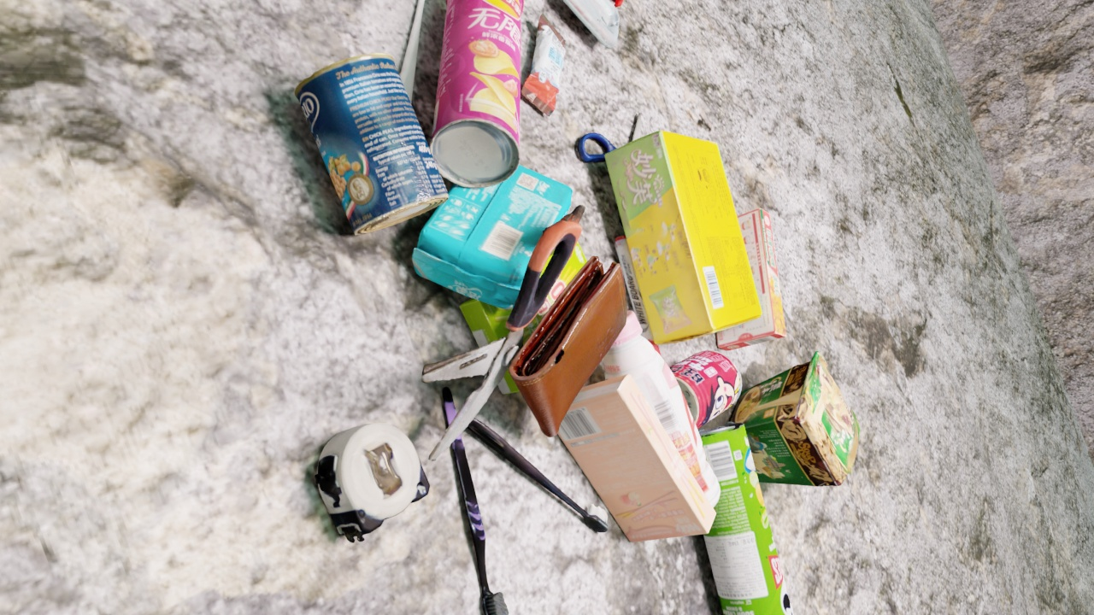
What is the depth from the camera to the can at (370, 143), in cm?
56.7
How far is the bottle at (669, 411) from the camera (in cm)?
72.3
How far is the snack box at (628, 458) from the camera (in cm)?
68.0
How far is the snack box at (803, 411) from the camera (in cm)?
88.5
